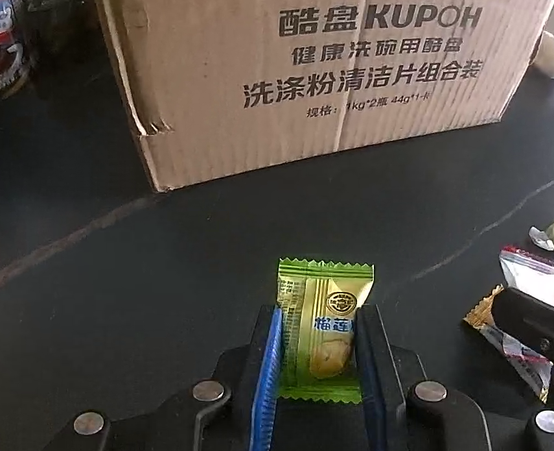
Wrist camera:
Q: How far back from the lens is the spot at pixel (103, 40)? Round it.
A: 11in
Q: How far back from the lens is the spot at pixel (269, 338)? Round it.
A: 4in
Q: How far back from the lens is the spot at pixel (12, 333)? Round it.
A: 6in
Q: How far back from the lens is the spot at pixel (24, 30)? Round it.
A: 10in
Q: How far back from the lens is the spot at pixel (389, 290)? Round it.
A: 7in
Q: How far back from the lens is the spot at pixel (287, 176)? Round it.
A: 8in
